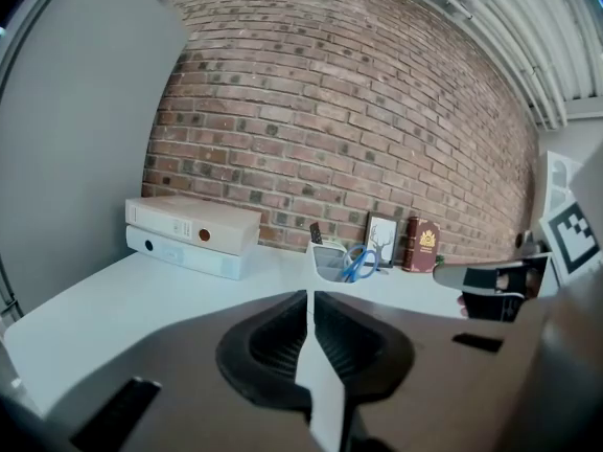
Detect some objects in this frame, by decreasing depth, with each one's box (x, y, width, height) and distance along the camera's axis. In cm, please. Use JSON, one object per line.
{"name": "framed tree picture", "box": [365, 212, 33, 56], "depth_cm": 58.4}
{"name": "dark red book", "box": [402, 217, 38, 56], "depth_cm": 57.2}
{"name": "white pen holder", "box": [306, 242, 45, 40], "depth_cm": 37.8}
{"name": "blue scissors", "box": [342, 245, 37, 37], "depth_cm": 29.4}
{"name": "beige binder", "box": [125, 196, 136, 59], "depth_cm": 28.6}

